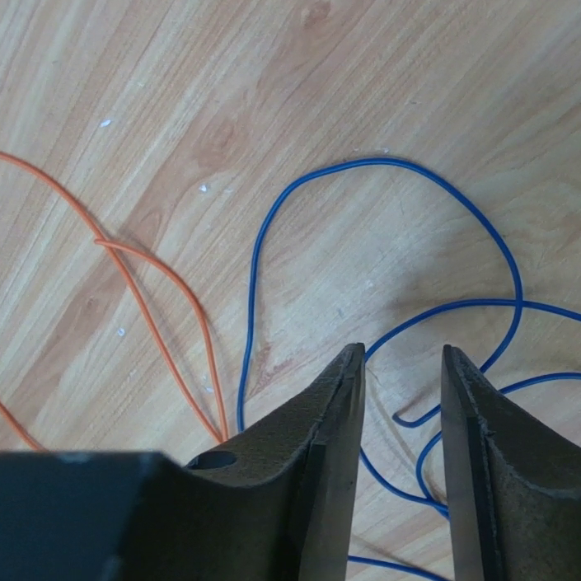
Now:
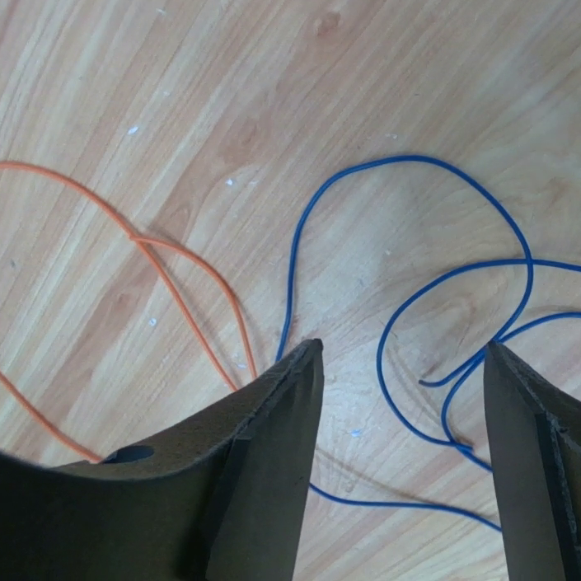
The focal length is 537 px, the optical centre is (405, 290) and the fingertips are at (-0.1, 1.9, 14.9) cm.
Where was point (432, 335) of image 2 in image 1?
[417, 381]
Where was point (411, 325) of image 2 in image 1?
[394, 368]
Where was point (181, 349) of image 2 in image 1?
[149, 365]
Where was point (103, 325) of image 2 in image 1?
[72, 329]
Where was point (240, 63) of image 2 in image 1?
[219, 55]
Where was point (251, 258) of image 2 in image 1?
[223, 274]
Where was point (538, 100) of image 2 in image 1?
[558, 117]
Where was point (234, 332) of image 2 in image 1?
[202, 353]
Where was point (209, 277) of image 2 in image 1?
[179, 290]
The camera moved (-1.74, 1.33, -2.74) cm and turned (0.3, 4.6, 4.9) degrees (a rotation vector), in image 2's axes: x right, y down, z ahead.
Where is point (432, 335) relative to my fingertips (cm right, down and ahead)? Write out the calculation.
Same point in image 1: (417, 381)
Lens distortion: small
Corrected for the turn = (417, 381) rotated by (-0.3, -4.6, -4.9) degrees = (382, 384)
Disparity in x = 382 - 432 = -50 px
Pixels from centre = 382 - 405 = -23 px
Depth = (focal length * move right - pixels from centre * move ahead) / disparity = (537 * (-1.74) - (-23) * (-2.74)) / (-50) = (-934.38 - 63.02) / (-50) = -997.4 / (-50) = 19.9 cm
Right of the camera = (x - centre x) * depth / focal length = (432 - 405) * 19.9 / 537 = 1.0 cm
Down from the camera = (y - centre y) * depth / focal length = (335 - 290) * 19.9 / 537 = 1.7 cm
From the fingertips = (right, down, depth) - fingertips = (1.0, 1.7, 19.9) - (-0.1, 1.9, 14.9) = (1.1, -0.2, 5.0) cm
Between the fingers? no
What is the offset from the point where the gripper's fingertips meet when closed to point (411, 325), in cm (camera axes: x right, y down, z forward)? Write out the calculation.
Same point in image 1: (394, 368)
Lens distortion: small
Corrected for the turn = (394, 368) rotated by (-0.3, -4.6, -4.9) degrees = (358, 374)
Disparity in x = 358 - 411 = -53 px
Pixels from centre = 358 - 405 = -47 px
Depth = (focal length * move right - pixels from centre * move ahead) / disparity = (537 * (-1.74) - (-47) * (-2.74)) / (-53) = (-934.38 - 128.78) / (-53) = -1063.16 / (-53) = 20.1 cm
Right of the camera = (x - centre x) * depth / focal length = (411 - 405) * 20.1 / 537 = 0.2 cm
Down from the camera = (y - centre y) * depth / focal length = (325 - 290) * 20.1 / 537 = 1.3 cm
From the fingertips = (right, down, depth) - fingertips = (0.2, 1.3, 20.1) - (-0.1, 1.9, 14.9) = (0.3, -0.6, 5.2) cm
Between the fingers? no
